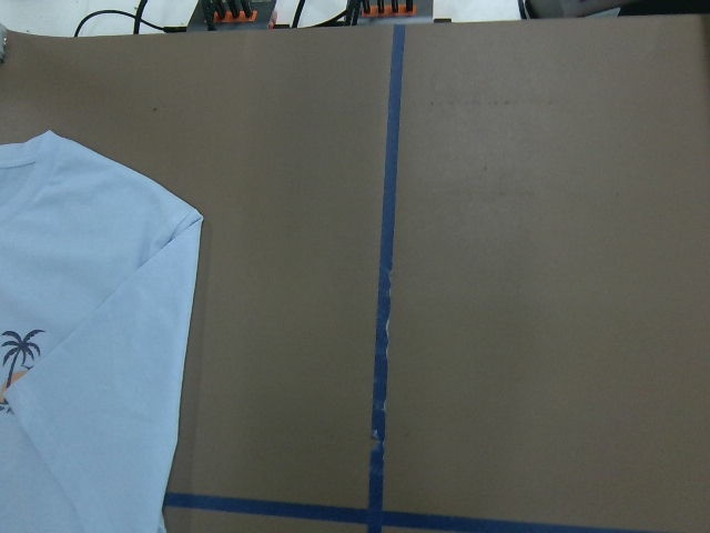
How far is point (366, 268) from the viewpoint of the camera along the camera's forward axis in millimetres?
399

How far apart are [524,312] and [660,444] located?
0.401ft

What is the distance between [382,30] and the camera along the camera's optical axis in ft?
1.475

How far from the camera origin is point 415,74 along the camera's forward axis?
1.424 feet

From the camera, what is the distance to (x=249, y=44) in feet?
1.525

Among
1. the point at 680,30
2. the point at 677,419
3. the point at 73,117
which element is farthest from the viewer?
the point at 73,117

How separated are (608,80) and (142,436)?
1.504 ft

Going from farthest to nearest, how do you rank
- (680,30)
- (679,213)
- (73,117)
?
(73,117) → (680,30) → (679,213)

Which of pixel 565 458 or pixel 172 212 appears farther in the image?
pixel 172 212

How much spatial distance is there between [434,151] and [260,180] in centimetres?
14.6

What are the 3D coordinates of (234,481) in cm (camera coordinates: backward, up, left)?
(-37.2, -15.7, 8.8)

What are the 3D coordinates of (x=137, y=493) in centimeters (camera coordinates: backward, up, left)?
(-37.9, -16.9, 16.2)

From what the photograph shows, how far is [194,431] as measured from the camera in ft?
1.264

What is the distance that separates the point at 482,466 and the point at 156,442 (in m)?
0.239

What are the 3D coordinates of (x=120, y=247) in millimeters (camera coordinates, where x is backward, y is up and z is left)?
(-433, 15, 199)

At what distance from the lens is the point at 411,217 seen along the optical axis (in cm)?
40.4

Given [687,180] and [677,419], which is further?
[687,180]

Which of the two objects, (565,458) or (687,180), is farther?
(687,180)

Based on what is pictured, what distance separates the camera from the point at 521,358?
1.206ft

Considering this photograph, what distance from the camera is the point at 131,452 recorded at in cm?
38.7

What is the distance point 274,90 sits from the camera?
17.70 inches

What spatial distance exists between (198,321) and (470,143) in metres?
0.260

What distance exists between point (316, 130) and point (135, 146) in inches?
6.44
